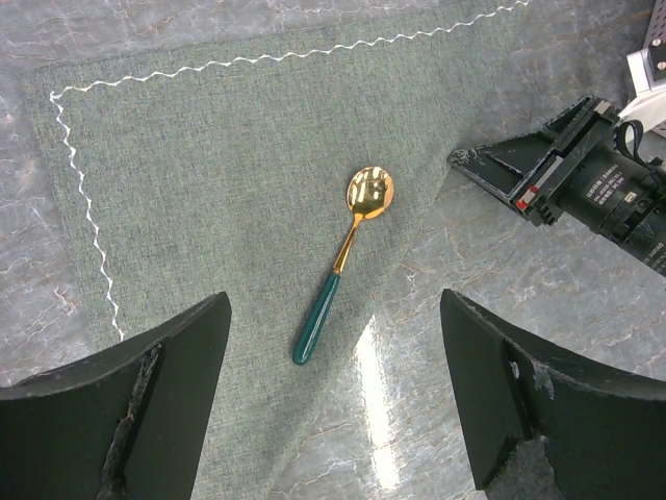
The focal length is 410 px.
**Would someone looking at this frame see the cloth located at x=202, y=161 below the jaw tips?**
No

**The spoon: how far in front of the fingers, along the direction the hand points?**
19.8 centimeters

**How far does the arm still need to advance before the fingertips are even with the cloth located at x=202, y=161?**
19.6 centimeters

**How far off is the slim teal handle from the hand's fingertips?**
20.9 centimeters

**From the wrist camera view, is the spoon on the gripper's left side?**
No

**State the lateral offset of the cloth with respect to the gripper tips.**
11.3 centimeters left

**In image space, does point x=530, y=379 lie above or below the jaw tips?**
Below

